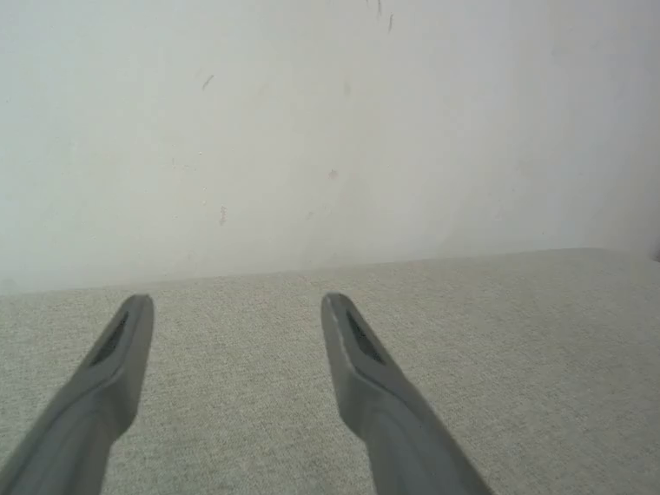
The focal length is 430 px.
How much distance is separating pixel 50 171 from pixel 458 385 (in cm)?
34.6

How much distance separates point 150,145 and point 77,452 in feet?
1.166

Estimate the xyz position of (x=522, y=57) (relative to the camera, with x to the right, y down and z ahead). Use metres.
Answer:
(0.227, -0.227, 0.555)

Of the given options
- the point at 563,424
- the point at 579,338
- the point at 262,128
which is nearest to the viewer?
the point at 563,424

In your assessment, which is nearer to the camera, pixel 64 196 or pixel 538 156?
pixel 64 196

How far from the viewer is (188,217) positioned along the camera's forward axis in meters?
0.425

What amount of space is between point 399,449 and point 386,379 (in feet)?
0.045

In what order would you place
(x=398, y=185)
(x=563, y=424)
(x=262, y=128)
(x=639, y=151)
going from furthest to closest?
(x=639, y=151)
(x=398, y=185)
(x=262, y=128)
(x=563, y=424)

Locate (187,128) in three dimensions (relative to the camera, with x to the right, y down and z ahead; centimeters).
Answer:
(-13.0, -11.0, 38.1)

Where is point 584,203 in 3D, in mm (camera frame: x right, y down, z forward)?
(418, -73, 794)

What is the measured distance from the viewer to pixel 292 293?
1.032ft

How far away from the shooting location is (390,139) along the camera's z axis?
51.1 cm

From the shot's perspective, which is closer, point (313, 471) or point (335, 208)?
point (313, 471)

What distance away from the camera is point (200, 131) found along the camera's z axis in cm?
38.9

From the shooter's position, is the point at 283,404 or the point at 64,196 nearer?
the point at 283,404

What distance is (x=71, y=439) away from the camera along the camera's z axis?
0.201 feet

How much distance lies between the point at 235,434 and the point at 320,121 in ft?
1.132

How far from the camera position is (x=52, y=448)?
5.9cm

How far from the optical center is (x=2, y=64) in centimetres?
28.2

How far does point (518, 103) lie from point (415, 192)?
17.1 centimetres

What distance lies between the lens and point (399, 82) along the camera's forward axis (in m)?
0.479

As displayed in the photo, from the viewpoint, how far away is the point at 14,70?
0.288 metres

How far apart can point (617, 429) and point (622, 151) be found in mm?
669
